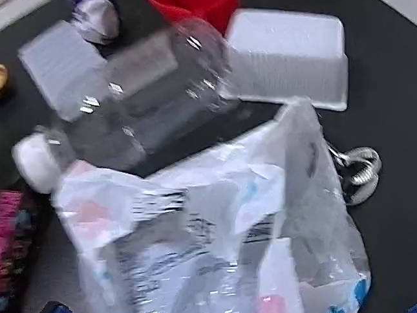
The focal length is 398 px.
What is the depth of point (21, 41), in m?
0.30
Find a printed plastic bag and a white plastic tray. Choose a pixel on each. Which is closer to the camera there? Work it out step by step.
Printed plastic bag: at (223, 270), depth ~ 15.6 cm
White plastic tray: at (290, 57), depth ~ 21.1 cm
Compare the depths: 15.6 < 21.1
Closer: printed plastic bag
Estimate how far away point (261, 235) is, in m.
0.15
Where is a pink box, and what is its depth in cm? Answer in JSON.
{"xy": [2, 257], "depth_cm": 18.5}
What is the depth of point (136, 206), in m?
0.15
